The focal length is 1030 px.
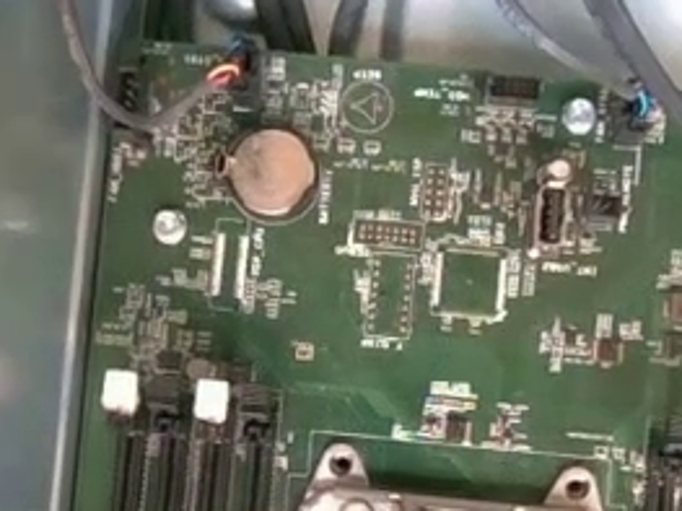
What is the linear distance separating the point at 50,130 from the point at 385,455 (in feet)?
0.336

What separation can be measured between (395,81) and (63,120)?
0.077 metres

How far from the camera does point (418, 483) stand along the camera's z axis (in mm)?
238

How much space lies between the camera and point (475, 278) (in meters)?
0.244

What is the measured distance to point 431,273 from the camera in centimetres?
24.5

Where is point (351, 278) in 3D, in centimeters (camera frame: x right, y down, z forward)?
(0.3, 0.6, 24.6)

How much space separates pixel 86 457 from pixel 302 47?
11.3 cm

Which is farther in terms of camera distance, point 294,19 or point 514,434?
point 294,19

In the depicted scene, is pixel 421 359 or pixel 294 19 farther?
pixel 294 19

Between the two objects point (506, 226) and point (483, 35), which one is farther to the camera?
point (483, 35)

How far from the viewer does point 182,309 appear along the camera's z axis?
0.247m

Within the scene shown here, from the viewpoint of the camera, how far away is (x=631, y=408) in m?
0.237

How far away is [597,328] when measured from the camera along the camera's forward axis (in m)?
0.241

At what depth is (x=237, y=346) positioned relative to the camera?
0.805 ft

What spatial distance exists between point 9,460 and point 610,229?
0.472 ft

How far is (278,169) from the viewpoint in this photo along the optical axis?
24.5cm

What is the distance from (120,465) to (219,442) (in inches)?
0.93

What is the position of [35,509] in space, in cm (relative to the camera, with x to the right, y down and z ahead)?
(-6.7, 5.6, 22.5)

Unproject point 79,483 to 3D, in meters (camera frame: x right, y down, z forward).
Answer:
(-0.062, 0.054, 0.243)

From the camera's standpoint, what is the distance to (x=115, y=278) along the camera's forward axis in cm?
24.9

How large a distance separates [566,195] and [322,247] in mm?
58
